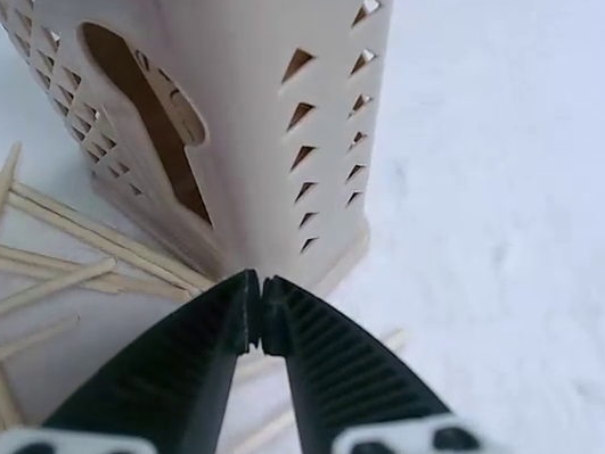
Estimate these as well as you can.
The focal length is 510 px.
Comparing the point at (x=135, y=412) and the point at (x=540, y=11), the smaller distance from the camera belongs to the point at (x=135, y=412).
The estimated depth of the basket at (x=260, y=75) from the camera is 111mm.
The distance from the basket at (x=260, y=75) to the point at (x=39, y=95) is 264mm.
The segment joining the point at (x=135, y=412) and the point at (x=188, y=49) has a length of 70mm.
